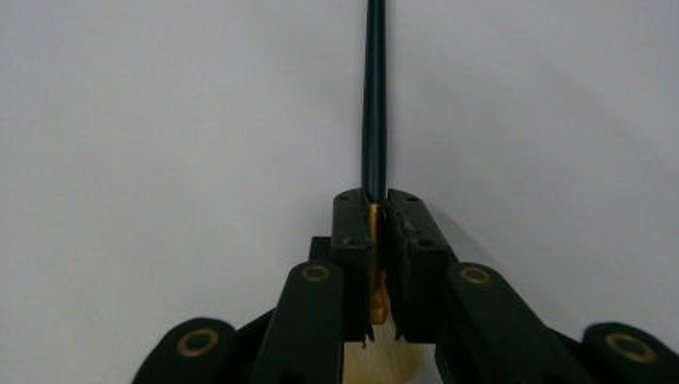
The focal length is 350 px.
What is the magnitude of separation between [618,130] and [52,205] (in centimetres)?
19.2

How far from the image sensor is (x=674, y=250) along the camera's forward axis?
10.6cm

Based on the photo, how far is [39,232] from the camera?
0.379 feet

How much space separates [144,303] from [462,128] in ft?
0.384

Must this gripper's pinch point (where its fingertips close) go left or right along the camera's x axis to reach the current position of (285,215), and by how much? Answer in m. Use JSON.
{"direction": "left", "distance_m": 0.026}

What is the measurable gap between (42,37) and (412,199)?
150 mm

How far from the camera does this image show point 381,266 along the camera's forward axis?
0.089 meters

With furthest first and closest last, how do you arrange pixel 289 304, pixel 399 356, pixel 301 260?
pixel 301 260 → pixel 399 356 → pixel 289 304

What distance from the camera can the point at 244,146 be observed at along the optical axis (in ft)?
0.388

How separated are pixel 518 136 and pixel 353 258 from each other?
0.254 ft

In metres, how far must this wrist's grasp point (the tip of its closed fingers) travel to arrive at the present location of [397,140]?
0.027

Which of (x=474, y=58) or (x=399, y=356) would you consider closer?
(x=399, y=356)

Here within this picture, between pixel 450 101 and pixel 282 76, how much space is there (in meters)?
0.059

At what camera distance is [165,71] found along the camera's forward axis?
12.6cm

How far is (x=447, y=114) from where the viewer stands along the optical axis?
0.118 meters

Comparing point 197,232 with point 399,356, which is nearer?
point 399,356

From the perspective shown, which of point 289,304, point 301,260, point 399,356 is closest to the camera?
point 289,304

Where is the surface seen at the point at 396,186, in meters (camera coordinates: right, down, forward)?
(0.017, -0.002, 0.104)

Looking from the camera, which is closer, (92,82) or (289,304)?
(289,304)

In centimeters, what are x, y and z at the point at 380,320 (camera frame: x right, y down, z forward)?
(1.0, 3.1, 8.4)

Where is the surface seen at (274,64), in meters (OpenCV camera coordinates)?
(-0.023, -0.046, 0.124)

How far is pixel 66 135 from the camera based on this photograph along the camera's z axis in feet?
0.401

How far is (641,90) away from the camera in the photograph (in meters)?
0.117

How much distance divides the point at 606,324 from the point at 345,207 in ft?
0.182

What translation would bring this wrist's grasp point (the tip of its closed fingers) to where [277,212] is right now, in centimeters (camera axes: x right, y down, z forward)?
(-2.9, 0.0, 0.1)

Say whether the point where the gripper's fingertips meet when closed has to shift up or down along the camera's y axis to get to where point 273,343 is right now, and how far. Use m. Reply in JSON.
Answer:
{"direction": "down", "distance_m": 0.016}

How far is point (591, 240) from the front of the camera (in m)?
0.108
